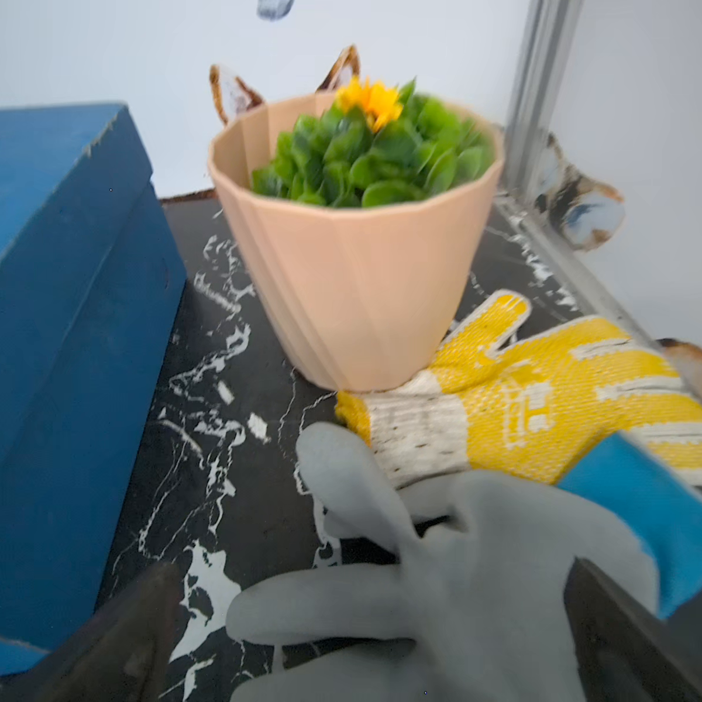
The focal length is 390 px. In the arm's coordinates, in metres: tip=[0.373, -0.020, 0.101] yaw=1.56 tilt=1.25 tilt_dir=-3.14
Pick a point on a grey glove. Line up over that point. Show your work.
Grey glove: at (461, 610)
Spot straight below the gripper: (378, 639)
Offset right in the picture ~ 0.031 m
Offset up in the picture ~ 0.008 m
Picture right, in the arm's axes = (cos(yaw), sin(yaw)) = (cos(1.56), sin(1.56)) = (0.011, 1.000)
Picture up, in the arm's axes = (-sin(yaw), cos(yaw)) = (-1.000, 0.011)
Move = offset right * picture right + offset up * picture up = 0.031 * (0.011, 1.000) + 0.008 * (-1.000, 0.011) = (-0.008, 0.031) m
New position = tip + move = (0.373, -0.020) + (-0.008, 0.031) = (0.365, 0.011) m
Distance to move = sqrt((-0.008)**2 + 0.031**2) = 0.032 m
Lined up already (within 0.02 m)? 0.032 >= 0.02, so no
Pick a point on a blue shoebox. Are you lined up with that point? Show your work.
Blue shoebox: at (5, 264)
Spot straight below the gripper: (378, 639)
Offset right in the picture ~ -0.129 m
Offset up in the picture ~ 0.084 m
Picture right, in the arm's axes = (cos(yaw), sin(yaw)) = (cos(1.56), sin(1.56)) = (0.011, 1.000)
Picture up, in the arm's axes = (-sin(yaw), cos(yaw)) = (-1.000, 0.011)
Move = offset right * picture right + offset up * picture up = -0.129 * (0.011, 1.000) + 0.084 * (-1.000, 0.011) = (-0.085, -0.128) m
New position = tip + move = (0.373, -0.020) + (-0.085, -0.128) = (0.288, -0.148) m
Distance to move = sqrt((-0.085)**2 + (-0.128)**2) = 0.154 m
Lined up (within 0.02 m)? 0.154 >= 0.02, so no
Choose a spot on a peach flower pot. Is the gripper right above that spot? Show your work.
Peach flower pot: at (360, 276)
Spot straight below the gripper: (378, 639)
Offset right in the picture ~ -0.007 m
Offset up in the picture ~ 0.102 m
Picture right, in the arm's axes = (cos(yaw), sin(yaw)) = (cos(1.56), sin(1.56)) = (0.011, 1.000)
Picture up, in the arm's axes = (-sin(yaw), cos(yaw)) = (-1.000, 0.011)
Move = offset right * picture right + offset up * picture up = -0.007 * (0.011, 1.000) + 0.102 * (-1.000, 0.011) = (-0.102, -0.006) m
New position = tip + move = (0.373, -0.020) + (-0.102, -0.006) = (0.271, -0.026) m
Distance to move = sqrt((-0.102)**2 + (-0.006)**2) = 0.102 m
Lined up (within 0.02 m)? 0.102 >= 0.02, so no
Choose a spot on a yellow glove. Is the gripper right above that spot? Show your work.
Yellow glove: at (512, 410)
Spot straight below the gripper: (378, 639)
Offset right in the picture ~ 0.071 m
Offset up in the picture ~ 0.099 m
Picture right, in the arm's axes = (cos(yaw), sin(yaw)) = (cos(1.56), sin(1.56)) = (0.011, 1.000)
Picture up, in the arm's axes = (-sin(yaw), cos(yaw)) = (-1.000, 0.011)
Move = offset right * picture right + offset up * picture up = 0.071 * (0.011, 1.000) + 0.099 * (-1.000, 0.011) = (-0.098, 0.072) m
New position = tip + move = (0.373, -0.020) + (-0.098, 0.072) = (0.275, 0.052) m
Distance to move = sqrt((-0.098)**2 + 0.072**2) = 0.122 m
Lined up (within 0.02 m)? 0.122 >= 0.02, so no
